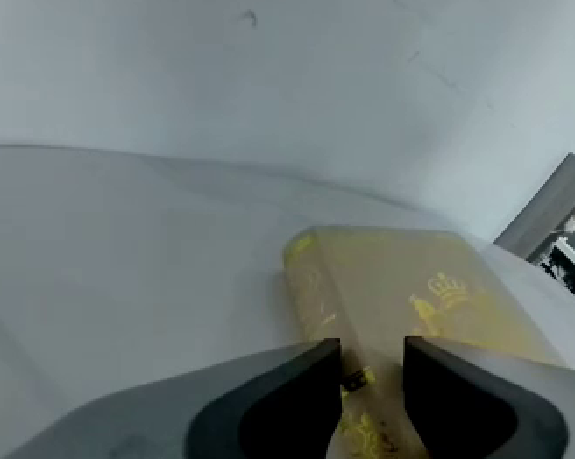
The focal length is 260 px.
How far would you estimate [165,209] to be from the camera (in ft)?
0.607

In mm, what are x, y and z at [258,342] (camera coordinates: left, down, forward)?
(17, 61, 143)

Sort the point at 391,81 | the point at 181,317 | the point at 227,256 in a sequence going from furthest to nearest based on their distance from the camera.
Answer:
1. the point at 391,81
2. the point at 227,256
3. the point at 181,317

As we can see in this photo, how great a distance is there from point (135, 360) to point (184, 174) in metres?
0.143

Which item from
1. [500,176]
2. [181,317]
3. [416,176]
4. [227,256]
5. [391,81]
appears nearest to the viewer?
[181,317]

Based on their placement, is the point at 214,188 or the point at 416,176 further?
the point at 416,176

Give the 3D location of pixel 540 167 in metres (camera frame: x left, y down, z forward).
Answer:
(-0.712, -0.176, 0.519)

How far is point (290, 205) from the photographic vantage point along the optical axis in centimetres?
23.8

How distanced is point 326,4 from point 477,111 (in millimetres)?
275

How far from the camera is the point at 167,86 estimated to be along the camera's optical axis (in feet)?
0.594

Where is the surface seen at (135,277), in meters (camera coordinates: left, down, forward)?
(0.084, 0.026, 0.145)

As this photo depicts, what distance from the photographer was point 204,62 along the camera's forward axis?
0.176 metres

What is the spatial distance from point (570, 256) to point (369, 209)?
3466mm

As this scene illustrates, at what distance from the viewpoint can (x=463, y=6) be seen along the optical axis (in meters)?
0.174

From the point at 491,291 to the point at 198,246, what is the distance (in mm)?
193

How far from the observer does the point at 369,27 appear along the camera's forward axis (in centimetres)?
18.2

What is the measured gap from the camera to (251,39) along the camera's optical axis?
17.3cm

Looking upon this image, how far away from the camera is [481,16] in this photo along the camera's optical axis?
0.182 meters

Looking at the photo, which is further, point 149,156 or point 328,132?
point 328,132

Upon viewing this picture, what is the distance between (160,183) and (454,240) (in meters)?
0.225

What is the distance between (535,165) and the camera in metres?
0.495

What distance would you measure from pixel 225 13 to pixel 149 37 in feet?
0.174
